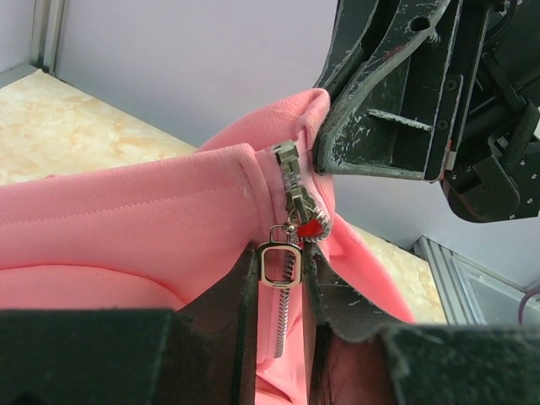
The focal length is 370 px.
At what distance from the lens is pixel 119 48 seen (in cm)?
56.2

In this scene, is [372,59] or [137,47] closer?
[372,59]

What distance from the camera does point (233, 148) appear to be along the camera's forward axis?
0.12 meters

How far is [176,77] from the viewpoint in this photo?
0.58 meters

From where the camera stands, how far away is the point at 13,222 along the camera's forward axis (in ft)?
0.43

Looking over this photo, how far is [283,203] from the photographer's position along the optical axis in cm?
12.6

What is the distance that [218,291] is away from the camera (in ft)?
0.31

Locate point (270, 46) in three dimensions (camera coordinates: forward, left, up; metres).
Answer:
(0.539, -0.001, 0.230)

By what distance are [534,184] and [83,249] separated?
28.0 cm

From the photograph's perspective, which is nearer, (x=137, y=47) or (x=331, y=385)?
(x=331, y=385)

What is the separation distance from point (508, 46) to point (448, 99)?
0.311 ft

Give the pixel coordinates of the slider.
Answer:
(295, 201)

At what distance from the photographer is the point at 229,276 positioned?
0.11 m

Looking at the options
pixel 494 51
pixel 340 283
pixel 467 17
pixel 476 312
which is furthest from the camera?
pixel 476 312

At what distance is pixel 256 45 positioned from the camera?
1.770 feet

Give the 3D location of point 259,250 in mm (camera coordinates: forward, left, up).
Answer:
(136, 4, -18)

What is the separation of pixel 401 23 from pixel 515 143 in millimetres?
146
